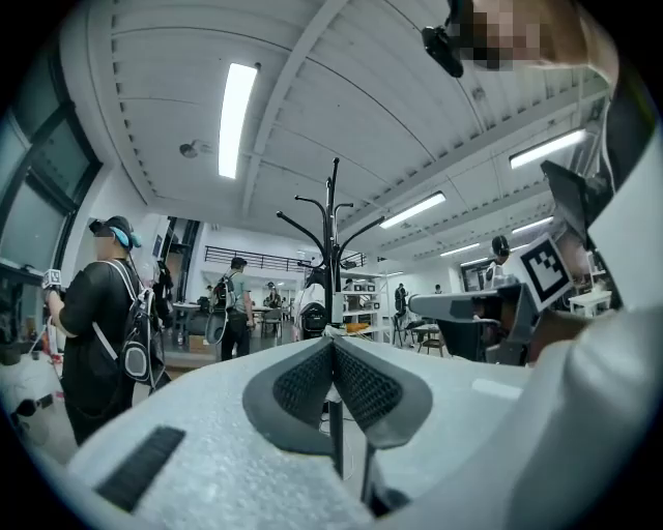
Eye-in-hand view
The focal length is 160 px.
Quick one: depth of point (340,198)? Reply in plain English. The camera is separated from point (340,198) by 244.7 cm.
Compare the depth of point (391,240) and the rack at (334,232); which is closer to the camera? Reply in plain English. When point (391,240) and the rack at (334,232) are compared by distance to the camera, the closer is the rack at (334,232).
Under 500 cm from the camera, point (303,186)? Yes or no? Yes.
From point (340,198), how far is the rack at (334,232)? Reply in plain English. From point (340,198) to the rack at (334,232) it is 209.6 cm.
